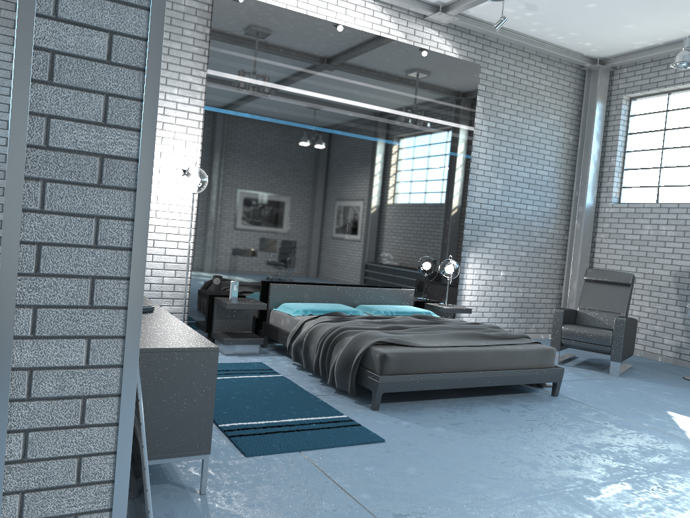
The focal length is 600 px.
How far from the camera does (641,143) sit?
823 cm

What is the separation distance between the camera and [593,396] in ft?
17.5

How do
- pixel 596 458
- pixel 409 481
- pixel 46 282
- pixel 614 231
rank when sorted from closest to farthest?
pixel 46 282 < pixel 409 481 < pixel 596 458 < pixel 614 231

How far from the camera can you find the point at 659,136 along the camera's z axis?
8.00 meters

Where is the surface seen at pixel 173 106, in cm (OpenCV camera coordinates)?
(-168, -149, 584)

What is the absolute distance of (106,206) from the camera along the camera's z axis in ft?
4.65

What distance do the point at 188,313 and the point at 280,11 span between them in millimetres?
3216

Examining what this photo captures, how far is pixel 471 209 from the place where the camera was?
7.78 meters

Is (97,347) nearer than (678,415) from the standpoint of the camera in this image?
Yes

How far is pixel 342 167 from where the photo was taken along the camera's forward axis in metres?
6.63

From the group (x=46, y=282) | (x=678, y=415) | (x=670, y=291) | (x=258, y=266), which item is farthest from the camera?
(x=670, y=291)

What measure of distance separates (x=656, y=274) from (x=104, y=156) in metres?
7.81

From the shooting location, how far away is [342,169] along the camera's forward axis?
21.8 feet

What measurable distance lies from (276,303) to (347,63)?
2725 millimetres

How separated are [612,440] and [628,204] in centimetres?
492

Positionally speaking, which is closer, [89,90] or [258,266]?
[89,90]

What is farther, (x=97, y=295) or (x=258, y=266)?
(x=258, y=266)

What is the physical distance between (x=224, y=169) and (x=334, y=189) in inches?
49.9

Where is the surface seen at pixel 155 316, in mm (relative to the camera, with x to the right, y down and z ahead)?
(-1065, 325, 3366)

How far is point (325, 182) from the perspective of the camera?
6.55 meters

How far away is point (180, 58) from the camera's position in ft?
19.2

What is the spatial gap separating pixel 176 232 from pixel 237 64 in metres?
1.78

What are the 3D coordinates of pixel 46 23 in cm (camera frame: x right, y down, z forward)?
(-66, -52, 133)
